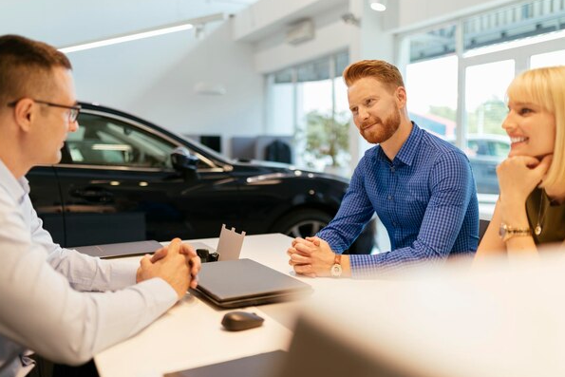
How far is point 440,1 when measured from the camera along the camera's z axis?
5.84 meters

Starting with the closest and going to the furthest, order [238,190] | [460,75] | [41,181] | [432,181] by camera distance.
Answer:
[432,181] → [41,181] → [238,190] → [460,75]

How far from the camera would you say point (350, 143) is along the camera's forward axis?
713 cm

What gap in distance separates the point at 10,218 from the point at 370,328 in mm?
738

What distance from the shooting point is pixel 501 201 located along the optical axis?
143 cm

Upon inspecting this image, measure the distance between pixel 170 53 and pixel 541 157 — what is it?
911cm

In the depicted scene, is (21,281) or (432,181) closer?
(21,281)

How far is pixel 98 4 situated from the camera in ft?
29.8

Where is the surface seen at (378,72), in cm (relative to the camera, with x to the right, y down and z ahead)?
(35, -42, 191)

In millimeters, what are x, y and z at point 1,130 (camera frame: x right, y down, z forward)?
(-591, -122, 1104)

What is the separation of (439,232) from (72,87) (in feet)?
3.77

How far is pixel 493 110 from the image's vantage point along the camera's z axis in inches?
232

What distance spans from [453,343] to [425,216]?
4.13 ft

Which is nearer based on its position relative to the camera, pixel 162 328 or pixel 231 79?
pixel 162 328

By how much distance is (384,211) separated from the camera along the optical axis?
198 cm

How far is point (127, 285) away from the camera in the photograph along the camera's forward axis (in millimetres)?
1427

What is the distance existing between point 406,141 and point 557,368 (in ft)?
5.06

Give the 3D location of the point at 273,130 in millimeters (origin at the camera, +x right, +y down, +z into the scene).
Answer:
(-191, -1162, 10533)

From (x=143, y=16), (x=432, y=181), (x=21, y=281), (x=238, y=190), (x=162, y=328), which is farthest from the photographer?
(x=143, y=16)

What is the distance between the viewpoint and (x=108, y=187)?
10.3 feet

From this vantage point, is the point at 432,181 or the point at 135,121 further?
the point at 135,121

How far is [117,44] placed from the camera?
30.3 feet

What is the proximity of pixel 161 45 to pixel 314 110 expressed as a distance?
3092 millimetres
